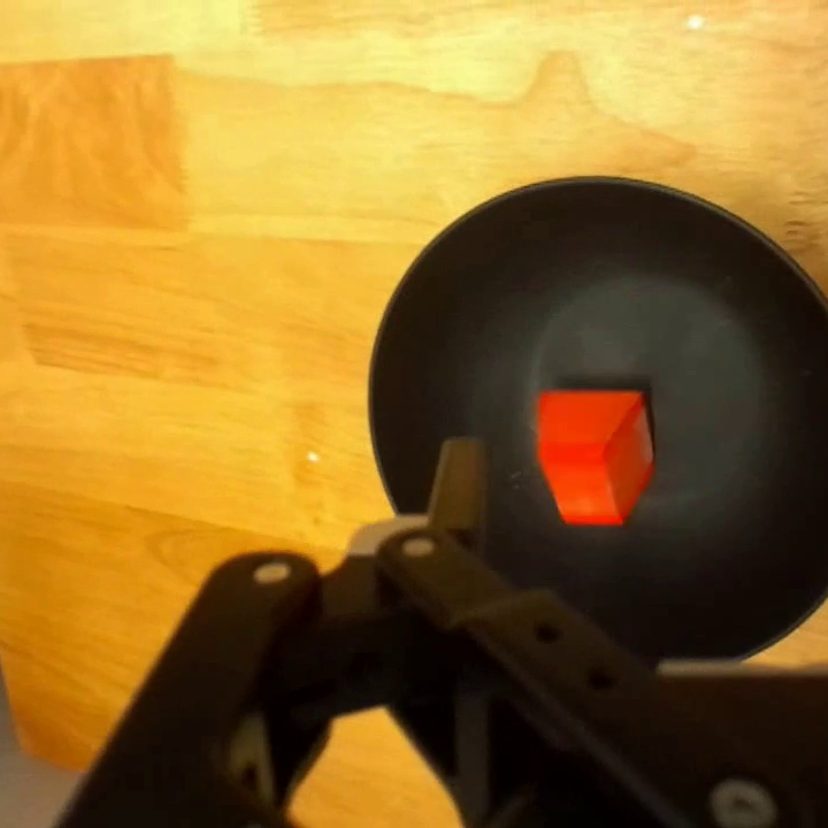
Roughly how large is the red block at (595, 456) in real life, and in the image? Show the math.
Real size ≈ 4.7 cm
Edge pixels: (595, 391), (595, 524)
Size in the image = 524 − 391 = 133 px
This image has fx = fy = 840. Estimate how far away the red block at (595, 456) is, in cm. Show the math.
Depth = focal length × real size / size in the image = 840 × 4.7 / 133 = 29.7 cm
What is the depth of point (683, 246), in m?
0.29
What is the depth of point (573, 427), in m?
0.29
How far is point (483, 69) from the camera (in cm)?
32.3
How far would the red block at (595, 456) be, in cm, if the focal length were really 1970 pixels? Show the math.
Depth = focal length × real size / size in the image = 1970 × 4.7 / 133 = 69.6 cm
